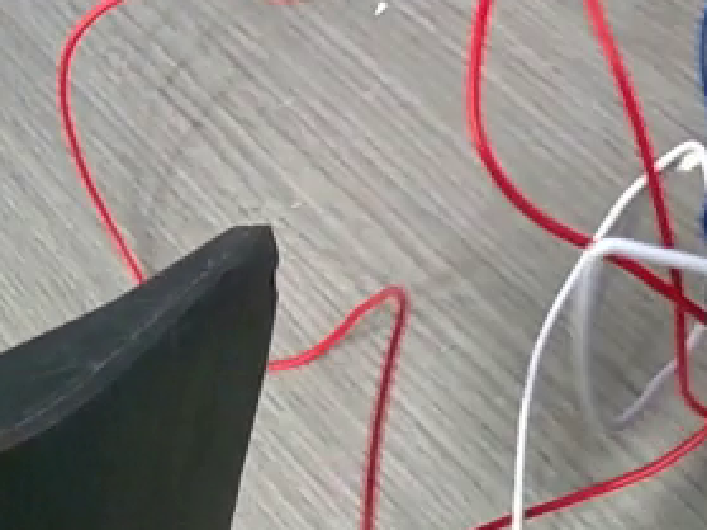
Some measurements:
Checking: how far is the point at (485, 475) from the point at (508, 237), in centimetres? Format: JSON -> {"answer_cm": 5.0}
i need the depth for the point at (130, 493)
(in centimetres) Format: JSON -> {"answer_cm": 10.4}
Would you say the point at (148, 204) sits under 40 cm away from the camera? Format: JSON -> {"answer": true}
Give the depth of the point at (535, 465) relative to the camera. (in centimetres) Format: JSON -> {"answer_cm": 20.6}
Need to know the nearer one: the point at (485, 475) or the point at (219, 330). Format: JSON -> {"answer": "point at (219, 330)"}
